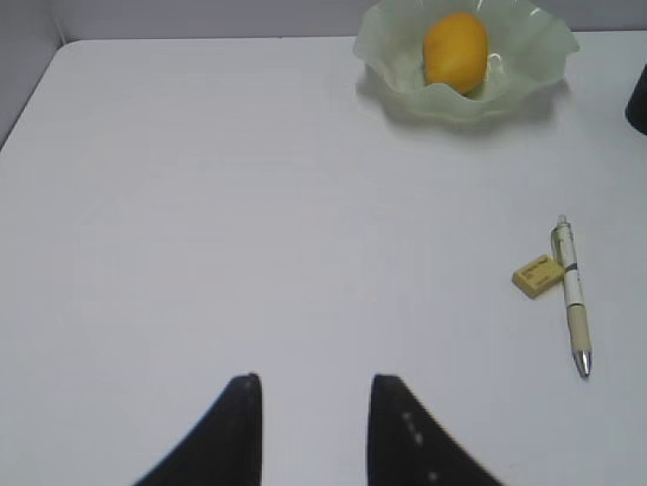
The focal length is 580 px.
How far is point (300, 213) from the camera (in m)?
0.49
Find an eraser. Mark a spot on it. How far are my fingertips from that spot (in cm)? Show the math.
Where the fingertips would meet: at (312, 415), depth ≈ 12.0 cm
Eraser: at (536, 276), depth ≈ 42.8 cm
Ahead = object depth - fingertip depth = 42.8 - 12.0 = 30.8 cm
Right of the fingertips ≈ 16.9 cm
Down from the fingertips ≈ -2.1 cm
Straight-line distance = sqrt(ahead^2 + right^2 + down^2) = sqrt(30.8^2 + 16.9^2 + (-2.1)^2) = 35.2 cm
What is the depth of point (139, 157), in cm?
55.2
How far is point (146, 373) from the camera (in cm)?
39.6
